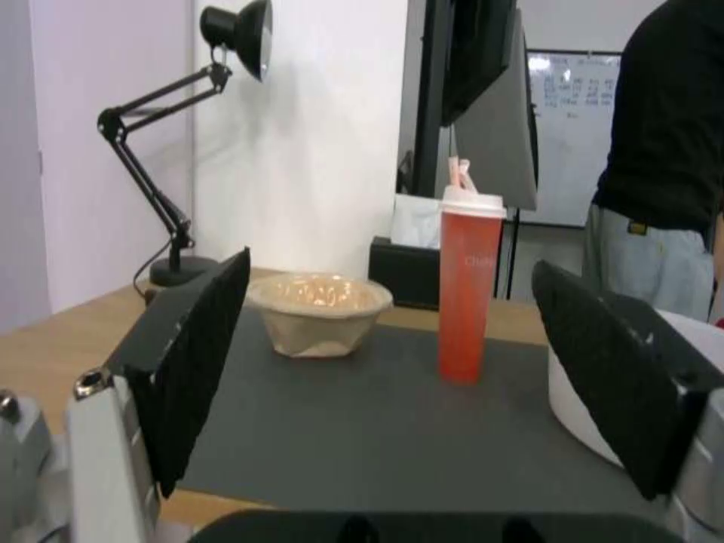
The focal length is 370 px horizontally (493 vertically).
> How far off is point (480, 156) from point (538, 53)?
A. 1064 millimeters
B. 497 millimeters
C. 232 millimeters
A
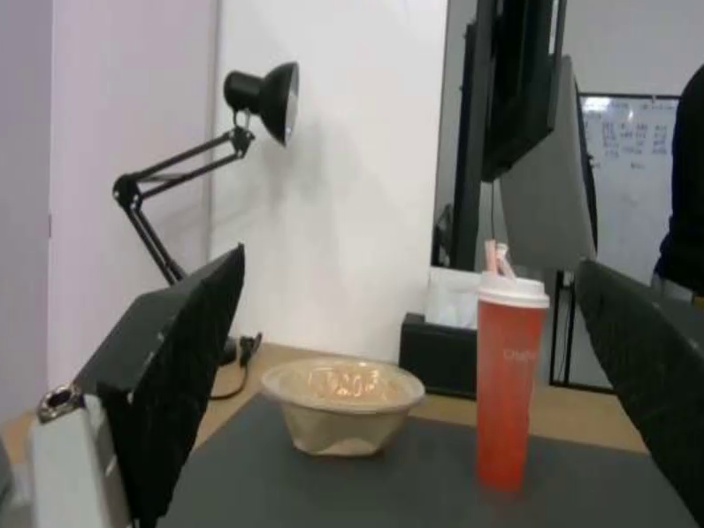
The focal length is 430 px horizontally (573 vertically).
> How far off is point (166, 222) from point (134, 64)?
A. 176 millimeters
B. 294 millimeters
B
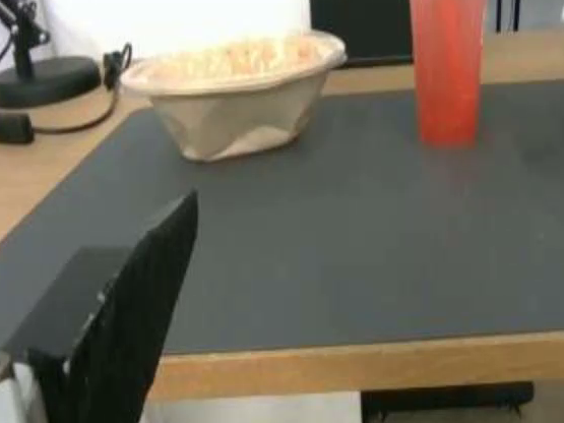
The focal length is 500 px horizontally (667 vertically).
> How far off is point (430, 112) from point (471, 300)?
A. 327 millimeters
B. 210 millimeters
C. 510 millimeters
B
